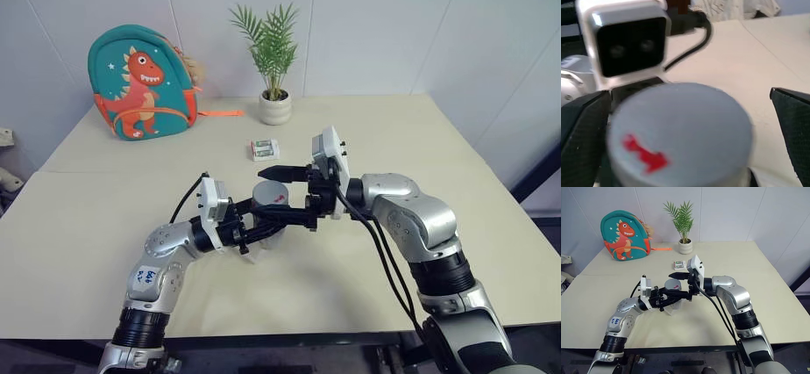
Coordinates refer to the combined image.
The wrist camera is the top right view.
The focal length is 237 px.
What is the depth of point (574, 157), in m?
0.064
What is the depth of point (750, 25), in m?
0.684
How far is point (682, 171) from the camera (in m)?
0.063
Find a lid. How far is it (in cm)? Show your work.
Location: (679, 131)
Edge pixels: (607, 144), (751, 144)
Size in the image = 751 − 607 = 144 px
Physical size ≈ 4.5 cm
Depth = focal length × physical size / size in the image = 237 × 4.5 / 144 = 7.4 cm
